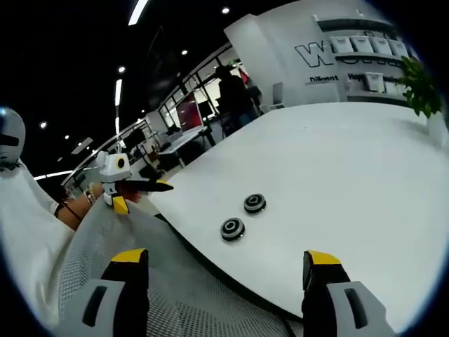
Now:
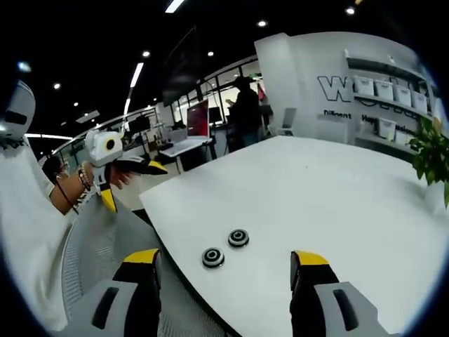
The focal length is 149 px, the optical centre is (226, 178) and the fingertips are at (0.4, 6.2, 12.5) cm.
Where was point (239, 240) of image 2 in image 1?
[255, 204]
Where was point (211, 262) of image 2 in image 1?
[231, 233]
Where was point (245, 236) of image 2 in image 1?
[261, 199]
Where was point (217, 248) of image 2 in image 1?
[235, 218]
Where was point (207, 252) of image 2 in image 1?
[224, 224]
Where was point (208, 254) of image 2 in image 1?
[226, 226]
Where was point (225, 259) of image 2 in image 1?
[245, 227]
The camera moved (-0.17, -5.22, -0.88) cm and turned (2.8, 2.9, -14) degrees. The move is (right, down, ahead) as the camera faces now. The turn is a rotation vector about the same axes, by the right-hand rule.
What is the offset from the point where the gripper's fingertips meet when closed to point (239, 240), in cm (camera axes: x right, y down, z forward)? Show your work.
Same point in image 1: (255, 204)
Lens distortion: too large to triangulate
Estimated depth ~ 28.3 cm
Right of the camera ~ 2.7 cm
Down from the camera ~ 12.5 cm
Offset = (right, down, depth) - fingertips = (2.7, 12.5, 28.3) - (0.4, 6.2, 12.5) = (2.3, 6.3, 15.8) cm
Is that point where the fingertips would close? no
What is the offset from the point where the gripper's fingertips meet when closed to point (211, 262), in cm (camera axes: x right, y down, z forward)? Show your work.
Same point in image 1: (231, 233)
Lens distortion: too large to triangulate
Estimated depth ~ 24.6 cm
Right of the camera ~ -2.7 cm
Down from the camera ~ 15.6 cm
Offset = (right, down, depth) - fingertips = (-2.7, 15.6, 24.6) - (0.4, 6.2, 12.5) = (-3.1, 9.4, 12.1) cm
Is that point where the fingertips would close? no
